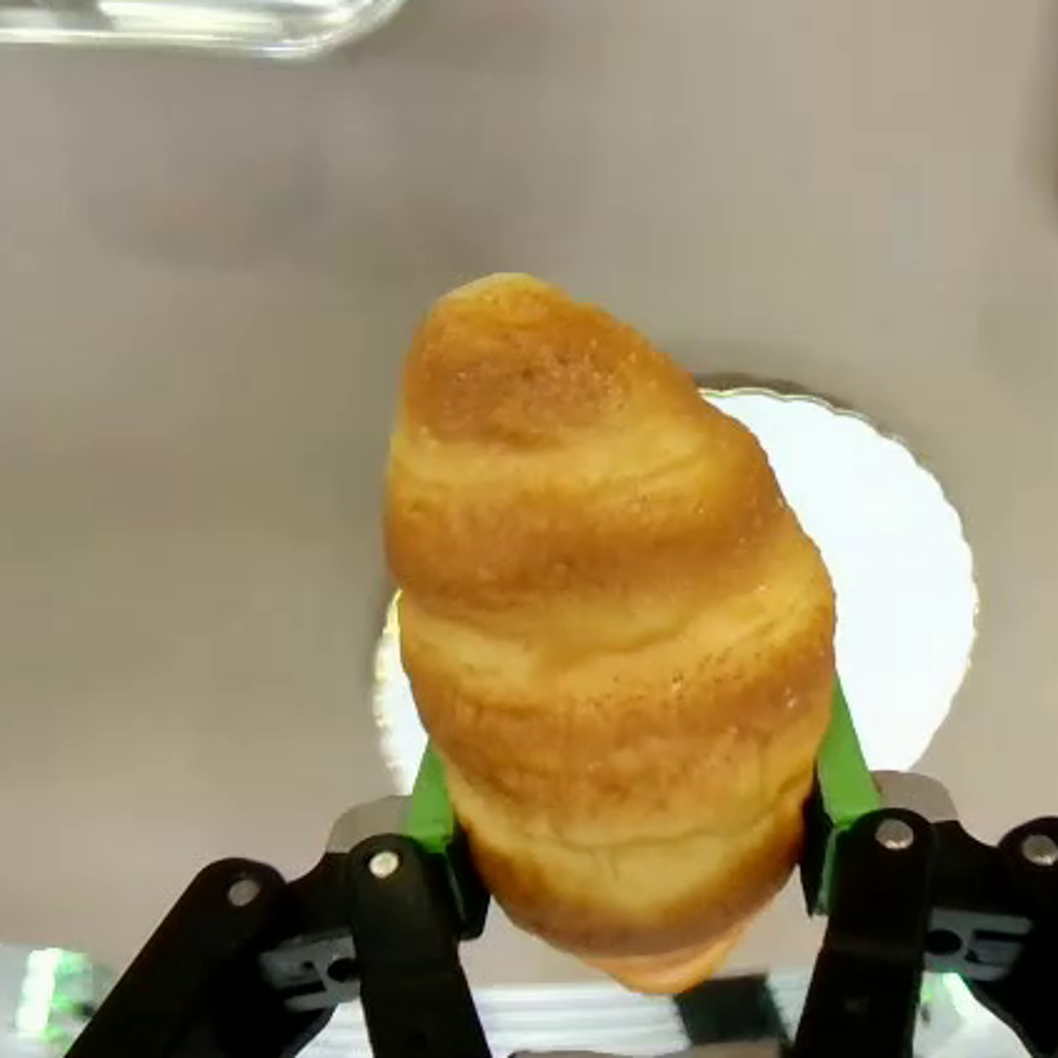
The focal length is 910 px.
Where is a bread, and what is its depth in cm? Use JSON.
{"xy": [619, 596], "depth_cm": 9.5}
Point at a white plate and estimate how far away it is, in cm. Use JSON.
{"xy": [876, 511], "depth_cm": 30.1}
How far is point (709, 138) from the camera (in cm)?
25.3
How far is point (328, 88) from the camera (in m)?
0.229
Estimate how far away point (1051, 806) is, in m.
0.417
